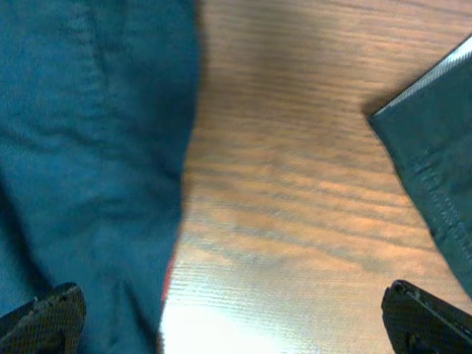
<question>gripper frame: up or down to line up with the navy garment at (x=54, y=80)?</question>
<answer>Up.</answer>
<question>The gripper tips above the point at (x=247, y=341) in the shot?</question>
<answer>Yes.</answer>
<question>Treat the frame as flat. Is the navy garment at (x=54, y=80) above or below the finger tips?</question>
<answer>Above.</answer>
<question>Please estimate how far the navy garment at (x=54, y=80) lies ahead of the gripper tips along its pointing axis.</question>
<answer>Approx. 0.112 m.</answer>
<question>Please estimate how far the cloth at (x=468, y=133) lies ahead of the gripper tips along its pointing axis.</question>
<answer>Approx. 0.159 m.</answer>
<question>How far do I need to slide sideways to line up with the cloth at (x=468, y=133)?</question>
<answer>0.170 m to the right.</answer>
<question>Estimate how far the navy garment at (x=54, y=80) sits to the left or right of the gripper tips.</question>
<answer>0.097 m to the left.</answer>
